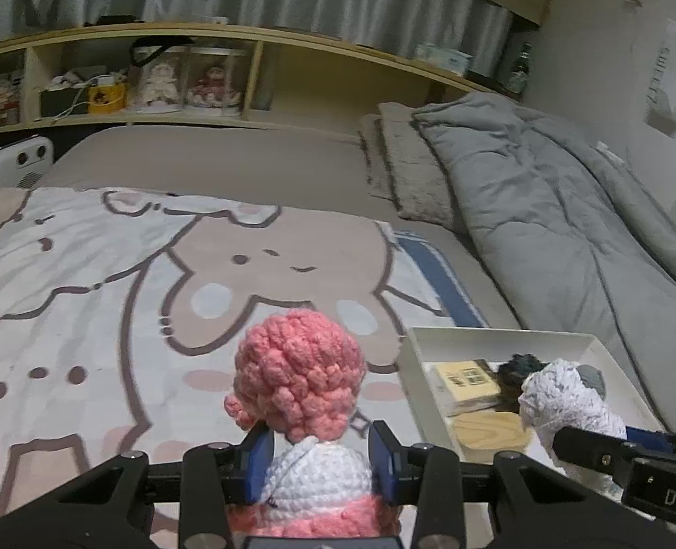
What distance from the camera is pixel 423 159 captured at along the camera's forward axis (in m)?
0.873

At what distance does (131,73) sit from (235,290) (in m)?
0.967

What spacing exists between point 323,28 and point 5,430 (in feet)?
4.655

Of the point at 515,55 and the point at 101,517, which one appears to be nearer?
the point at 101,517

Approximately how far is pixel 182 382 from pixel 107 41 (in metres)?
1.287

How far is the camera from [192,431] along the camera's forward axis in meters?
0.287

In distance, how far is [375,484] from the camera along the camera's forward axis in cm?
11.1

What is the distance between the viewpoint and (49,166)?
35.13 inches

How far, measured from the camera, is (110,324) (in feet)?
1.168

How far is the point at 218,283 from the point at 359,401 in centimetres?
21.7

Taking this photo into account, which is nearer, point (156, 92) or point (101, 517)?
point (101, 517)

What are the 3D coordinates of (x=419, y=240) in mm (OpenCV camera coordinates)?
(147, -63, 709)

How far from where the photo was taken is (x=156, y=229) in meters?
0.525

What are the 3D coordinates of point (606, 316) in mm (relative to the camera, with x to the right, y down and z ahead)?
(404, 45, 495)

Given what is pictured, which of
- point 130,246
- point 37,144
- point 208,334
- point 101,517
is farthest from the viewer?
point 37,144

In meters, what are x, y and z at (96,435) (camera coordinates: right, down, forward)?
(-0.191, 0.120, 0.251)

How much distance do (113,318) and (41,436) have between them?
0.156 meters

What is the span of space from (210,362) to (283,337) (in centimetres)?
25.6

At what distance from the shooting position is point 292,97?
1.273 m

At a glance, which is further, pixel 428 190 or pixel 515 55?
pixel 515 55

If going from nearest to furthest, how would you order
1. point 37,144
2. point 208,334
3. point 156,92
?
1. point 208,334
2. point 37,144
3. point 156,92

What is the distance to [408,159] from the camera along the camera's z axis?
0.882 m

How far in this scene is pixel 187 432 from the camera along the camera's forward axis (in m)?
0.284
